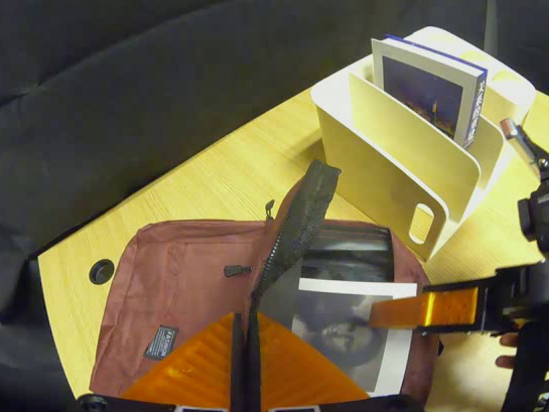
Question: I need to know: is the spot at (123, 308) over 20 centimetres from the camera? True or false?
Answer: true

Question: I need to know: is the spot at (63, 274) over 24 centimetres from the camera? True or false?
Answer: true

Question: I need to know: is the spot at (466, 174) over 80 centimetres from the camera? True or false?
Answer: false

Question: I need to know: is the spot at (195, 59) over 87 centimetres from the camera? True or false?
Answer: false

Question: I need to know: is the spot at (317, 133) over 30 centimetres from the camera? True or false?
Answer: true

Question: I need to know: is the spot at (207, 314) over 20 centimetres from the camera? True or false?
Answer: true

